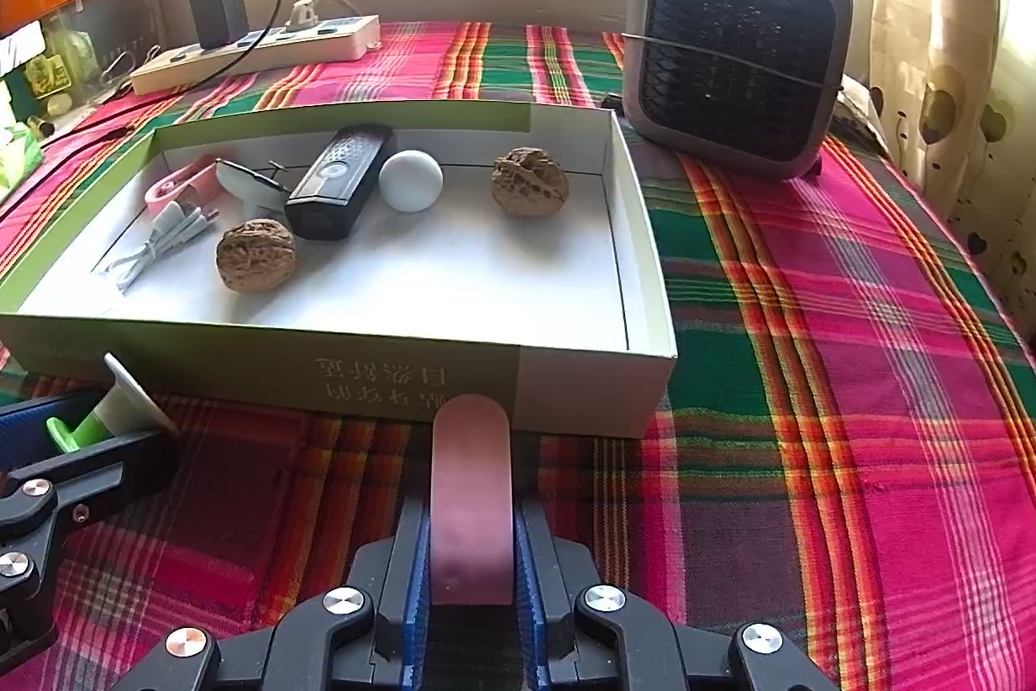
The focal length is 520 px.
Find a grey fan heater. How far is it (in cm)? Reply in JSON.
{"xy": [740, 49], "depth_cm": 18.6}
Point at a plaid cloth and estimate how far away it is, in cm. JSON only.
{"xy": [849, 397], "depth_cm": 14.5}
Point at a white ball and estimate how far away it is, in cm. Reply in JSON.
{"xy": [412, 180], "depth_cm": 19.4}
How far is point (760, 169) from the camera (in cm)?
22.6
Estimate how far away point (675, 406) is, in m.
0.145
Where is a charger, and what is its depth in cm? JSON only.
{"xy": [217, 14], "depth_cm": 35.1}
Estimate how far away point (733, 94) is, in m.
0.204
